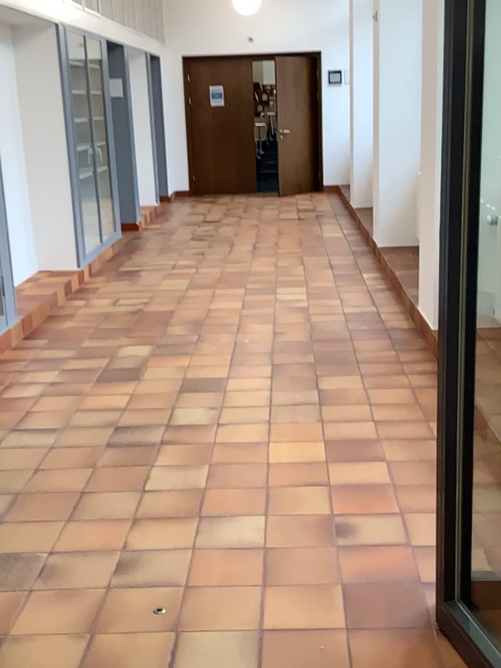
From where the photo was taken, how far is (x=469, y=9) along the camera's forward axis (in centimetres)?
244

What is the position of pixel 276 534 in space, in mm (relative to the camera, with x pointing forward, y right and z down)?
(3313, 94, 711)

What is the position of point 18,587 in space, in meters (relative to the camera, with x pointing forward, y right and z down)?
(3.00, -0.74, 0.81)

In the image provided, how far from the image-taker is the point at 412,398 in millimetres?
4700

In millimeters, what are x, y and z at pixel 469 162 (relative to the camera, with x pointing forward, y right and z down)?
(2462, 581, -455)

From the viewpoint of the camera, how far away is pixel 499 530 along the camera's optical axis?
3.19 metres

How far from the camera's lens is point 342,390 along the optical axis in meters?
4.87

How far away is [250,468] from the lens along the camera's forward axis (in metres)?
3.90

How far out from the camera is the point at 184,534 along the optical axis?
333 centimetres

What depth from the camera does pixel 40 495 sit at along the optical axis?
12.1 feet

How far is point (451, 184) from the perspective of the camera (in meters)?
2.48

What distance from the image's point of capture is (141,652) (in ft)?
8.65
